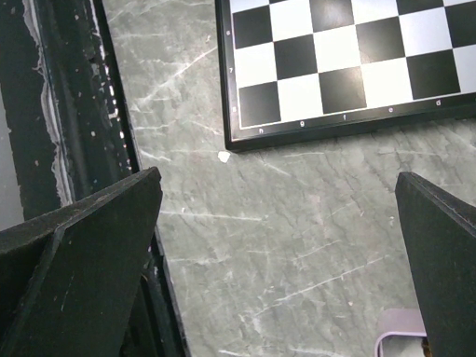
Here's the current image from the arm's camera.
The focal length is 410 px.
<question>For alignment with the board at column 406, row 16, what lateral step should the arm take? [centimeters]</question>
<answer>right 9 centimeters</answer>
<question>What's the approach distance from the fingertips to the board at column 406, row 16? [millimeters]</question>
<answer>about 167 millimeters</answer>
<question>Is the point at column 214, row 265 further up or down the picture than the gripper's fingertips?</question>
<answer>down</answer>
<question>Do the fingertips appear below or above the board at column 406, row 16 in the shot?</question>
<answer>below</answer>
